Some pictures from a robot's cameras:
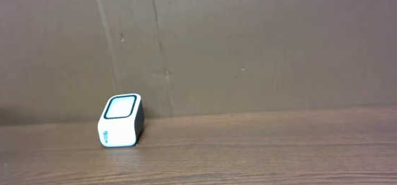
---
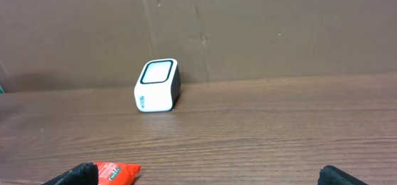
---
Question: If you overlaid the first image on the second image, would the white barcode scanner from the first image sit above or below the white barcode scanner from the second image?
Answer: below

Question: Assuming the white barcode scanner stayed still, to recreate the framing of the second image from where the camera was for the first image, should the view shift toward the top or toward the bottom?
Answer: toward the bottom

